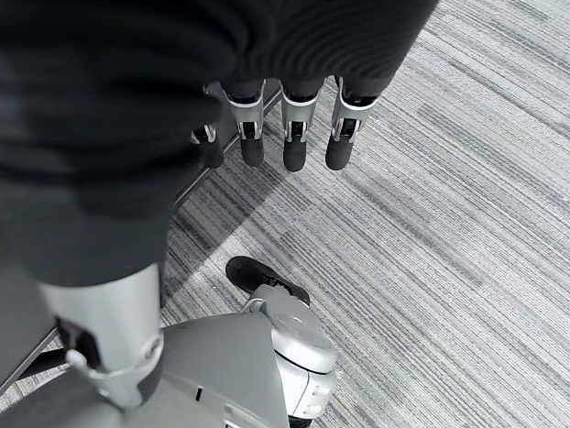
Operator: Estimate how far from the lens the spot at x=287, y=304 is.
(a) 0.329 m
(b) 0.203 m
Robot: (a)
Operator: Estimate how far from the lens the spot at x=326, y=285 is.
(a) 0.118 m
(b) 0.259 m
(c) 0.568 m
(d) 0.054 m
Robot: (c)
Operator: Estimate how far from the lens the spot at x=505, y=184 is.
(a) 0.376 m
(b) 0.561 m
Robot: (b)
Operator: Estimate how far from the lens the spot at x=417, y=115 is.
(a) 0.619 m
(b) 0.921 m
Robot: (a)
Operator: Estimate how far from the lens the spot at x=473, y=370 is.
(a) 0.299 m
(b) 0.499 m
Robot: (b)
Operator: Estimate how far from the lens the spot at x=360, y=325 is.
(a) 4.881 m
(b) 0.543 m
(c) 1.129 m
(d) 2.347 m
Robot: (b)
